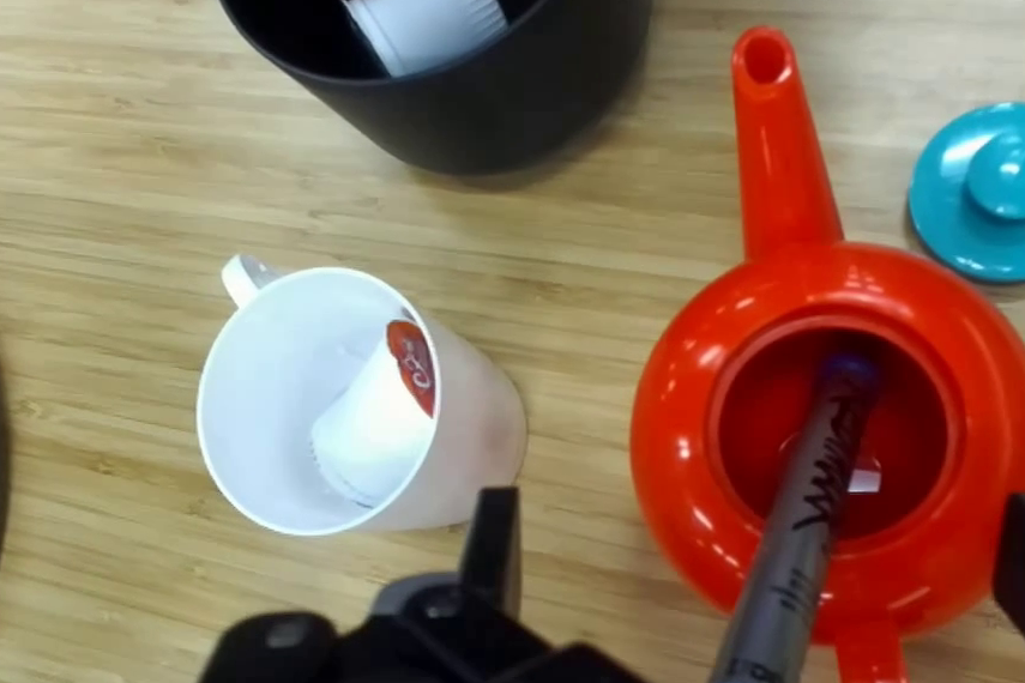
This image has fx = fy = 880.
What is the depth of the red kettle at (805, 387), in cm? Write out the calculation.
Real span ≈ 9.2 cm
Opposite edges: (643, 514), (951, 274)
Span in pixels = √((951 − 643)² + (514 − 274)²) = 390 px
Depth = focal length × real span ÷ span in pixels = 880 × 9.2 ÷ 390 = 20.8 cm
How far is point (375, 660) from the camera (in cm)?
11.2
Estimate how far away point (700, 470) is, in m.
0.21
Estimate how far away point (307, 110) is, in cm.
34.7
